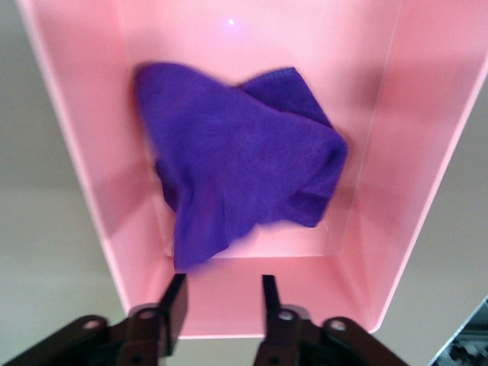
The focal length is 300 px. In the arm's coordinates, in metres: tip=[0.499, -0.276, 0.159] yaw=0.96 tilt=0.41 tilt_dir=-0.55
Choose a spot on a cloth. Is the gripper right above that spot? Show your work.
Cloth: at (252, 152)
Going straight down, the gripper lands at: (228, 174)
Offset right in the image ~ 0.022 m
Offset up in the image ~ 0.020 m
Image right, in the arm's axes = (cos(yaw), sin(yaw)) = (cos(0.96), sin(0.96)) = (0.574, 0.819)
Image up, in the arm's axes = (-sin(yaw), cos(yaw)) = (-0.819, 0.574)
Move = offset right * image right + offset up * image up = 0.022 * (0.574, 0.819) + 0.020 * (-0.819, 0.574) = (-0.004, 0.029) m
New position = tip + move = (0.499, -0.276) + (-0.004, 0.029) = (0.495, -0.247) m
Length of the move = sqrt((-0.004)**2 + 0.029**2) = 0.029 m
Lined up (within 0.02 m)? 0.029 >= 0.02, so no
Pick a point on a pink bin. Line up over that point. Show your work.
Pink bin: at (393, 69)
Going straight down, the gripper lands at: (228, 174)
Offset right in the image ~ 0.145 m
Offset up in the image ~ 0.092 m
Image right, in the arm's axes = (cos(yaw), sin(yaw)) = (cos(0.96), sin(0.96)) = (0.574, 0.819)
Image up, in the arm's axes = (-sin(yaw), cos(yaw)) = (-0.819, 0.574)
Move = offset right * image right + offset up * image up = 0.145 * (0.574, 0.819) + 0.092 * (-0.819, 0.574) = (0.008, 0.172) m
New position = tip + move = (0.499, -0.276) + (0.008, 0.172) = (0.507, -0.104) m
Length of the move = sqrt(0.008**2 + 0.172**2) = 0.172 m
Already lined up (within 0.02 m)? 0.172 >= 0.02, so no
